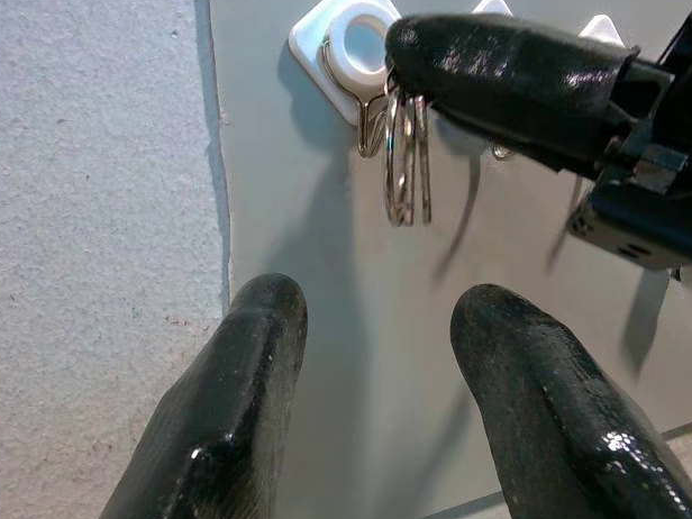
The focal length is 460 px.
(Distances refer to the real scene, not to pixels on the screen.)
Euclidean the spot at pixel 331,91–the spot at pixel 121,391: 12.8 centimeters.
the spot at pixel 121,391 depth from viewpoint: 15.7 centimeters.
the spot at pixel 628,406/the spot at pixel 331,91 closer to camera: The spot at pixel 628,406.
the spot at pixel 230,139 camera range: 15.6 centimeters.
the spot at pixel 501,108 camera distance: 12.2 centimeters.
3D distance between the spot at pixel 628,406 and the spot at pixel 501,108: 8.6 centimeters.
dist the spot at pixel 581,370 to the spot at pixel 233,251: 12.4 centimeters.
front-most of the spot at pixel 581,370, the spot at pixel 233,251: The spot at pixel 581,370.
